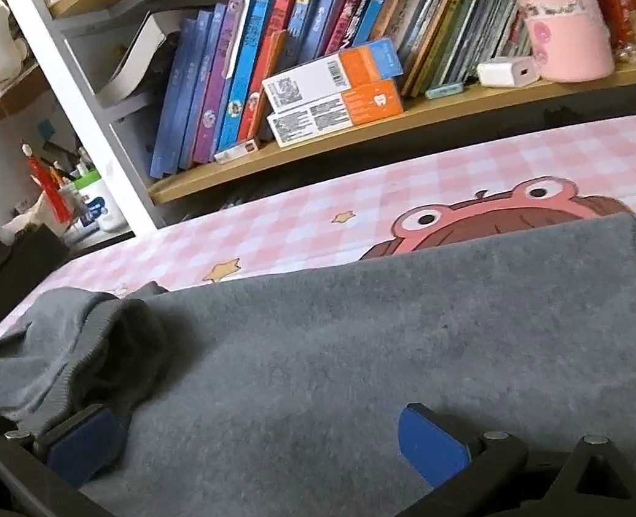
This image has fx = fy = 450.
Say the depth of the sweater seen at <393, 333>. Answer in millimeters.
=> 196 mm
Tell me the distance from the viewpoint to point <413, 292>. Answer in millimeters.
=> 207 mm
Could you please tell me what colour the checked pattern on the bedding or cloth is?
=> The checked pattern is pink and white.
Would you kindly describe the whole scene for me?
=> A grey piece of fabric, which looks like a garment, is spread over a pink and white checked surface with a cartoon character and small stars on it. Behind it is a shelf holding a row of colourful books, a couple of white and orange boxes and a pink container. Dark gripper parts with blue pads are visible along the bottom edge.
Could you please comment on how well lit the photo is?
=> The photo is brightly and fairly evenly lit, with darker areas beneath the shelf.
